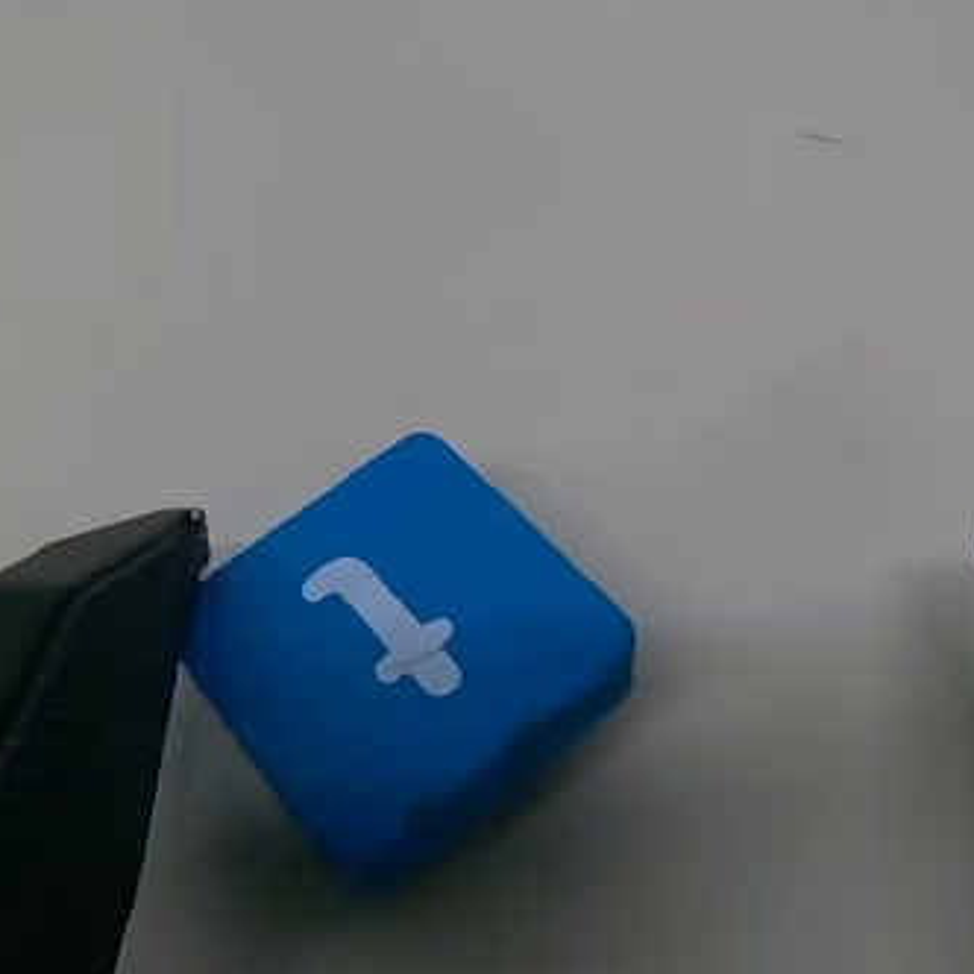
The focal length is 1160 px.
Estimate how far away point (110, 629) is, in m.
0.08
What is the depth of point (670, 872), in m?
0.10
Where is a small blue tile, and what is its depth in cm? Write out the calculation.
Position in the image: (403, 652)
Opposite edges: (263, 770), (542, 537)
Apparent size = sqrt((542 - 263)**2 + (770 - 537)**2) = 363 px
Real size ~ 3.0 cm
Distance from the camera = focal length * real size / apparent size = 1160 * 3.0 / 363 = 9.6 cm
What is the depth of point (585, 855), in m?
0.10
